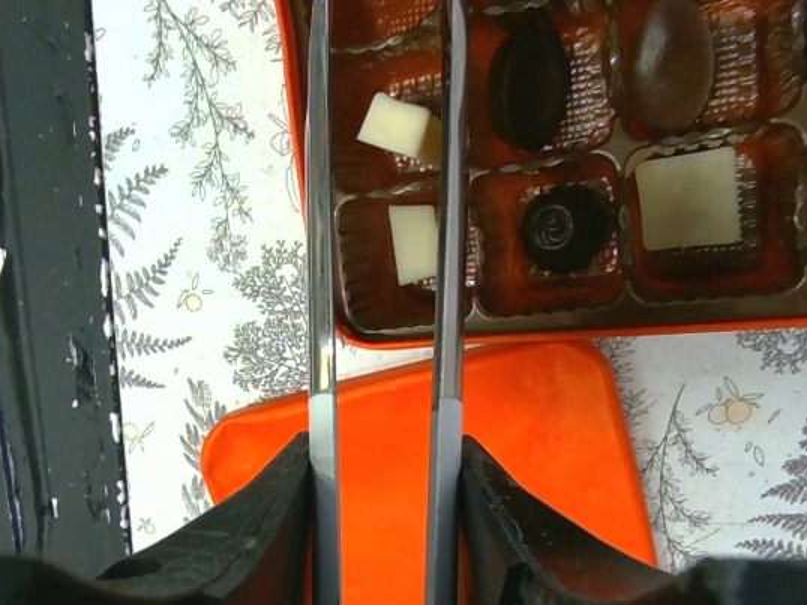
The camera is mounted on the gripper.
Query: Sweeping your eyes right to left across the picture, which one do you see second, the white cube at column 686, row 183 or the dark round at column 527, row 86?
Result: the dark round
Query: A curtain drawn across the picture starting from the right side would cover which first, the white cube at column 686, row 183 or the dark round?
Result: the white cube
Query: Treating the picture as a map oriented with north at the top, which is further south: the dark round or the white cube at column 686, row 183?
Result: the white cube
